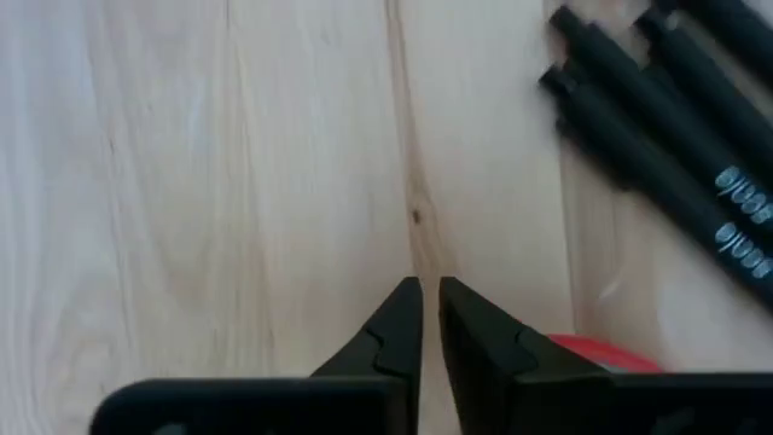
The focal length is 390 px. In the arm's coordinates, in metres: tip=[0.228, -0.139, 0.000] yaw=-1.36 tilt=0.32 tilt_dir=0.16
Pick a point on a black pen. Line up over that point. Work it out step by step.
Black pen: at (602, 131)
Going straight down, the gripper lands at: (419, 278)
Error right in the image ~ 0.055 m
Error up in the image ~ 0.047 m
Image right, in the arm's axes = (cos(yaw), sin(yaw)) = (cos(-1.36), sin(-1.36)) = (0.209, -0.978)
Image up, in the arm's axes = (-sin(yaw), cos(yaw)) = (0.978, 0.209)
Move = error right * image right + error up * image up = 0.055 * (0.209, -0.978) + 0.047 * (0.978, 0.209) = (0.057, -0.044) m
Goal = tip + move = (0.228, -0.139) + (0.057, -0.044) = (0.285, -0.183) m
Length of the move = sqrt(0.057**2 + (-0.044)**2) = 0.072 m
Already lined up (within 0.02 m)? 0.072 >= 0.02, so no
